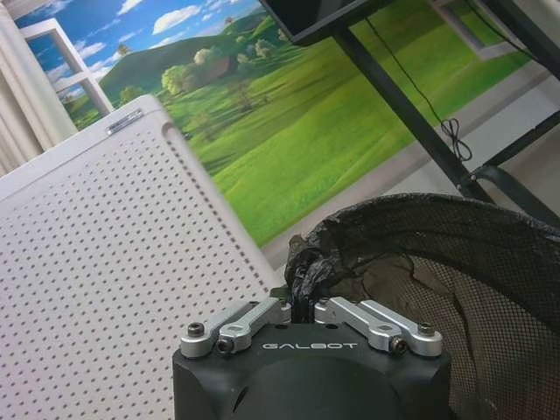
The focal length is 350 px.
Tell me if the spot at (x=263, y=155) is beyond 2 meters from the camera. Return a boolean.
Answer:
false
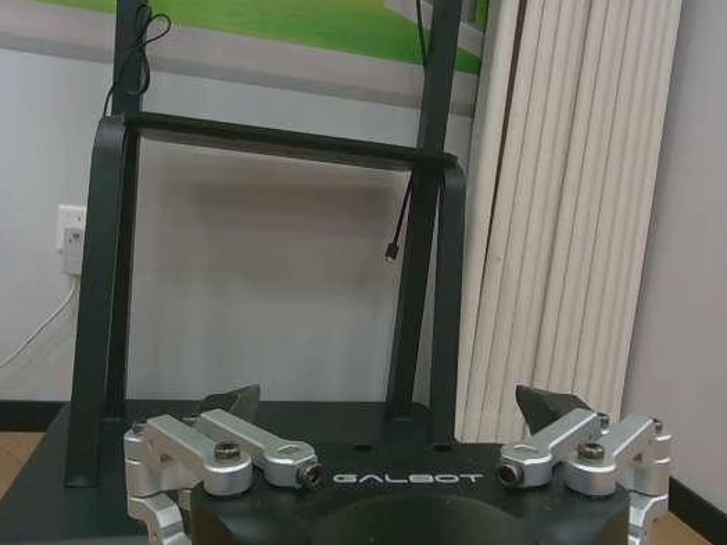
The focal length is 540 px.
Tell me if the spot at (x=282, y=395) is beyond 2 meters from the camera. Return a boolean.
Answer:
false
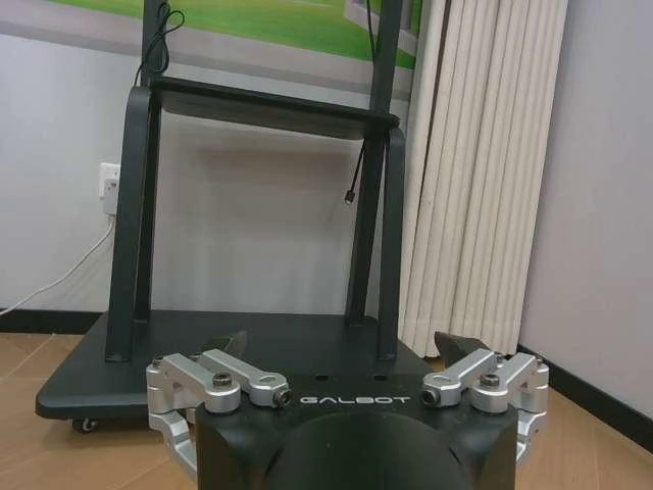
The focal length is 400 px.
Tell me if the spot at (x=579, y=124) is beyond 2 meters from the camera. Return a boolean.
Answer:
false
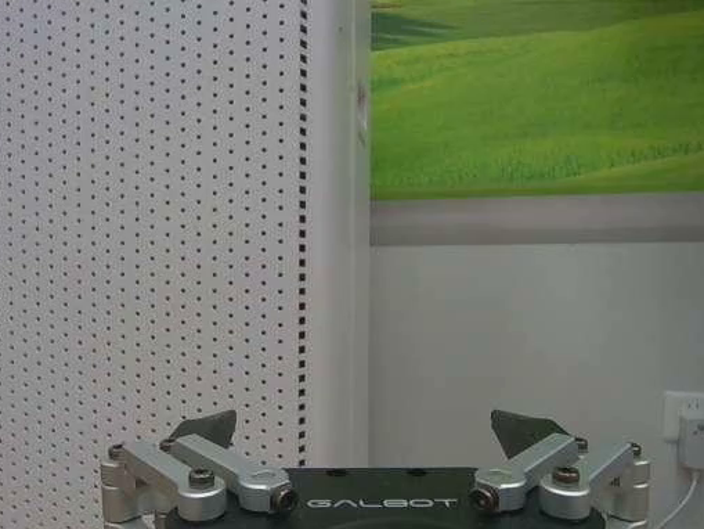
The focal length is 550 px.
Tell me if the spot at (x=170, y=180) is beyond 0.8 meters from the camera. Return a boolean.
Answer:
false
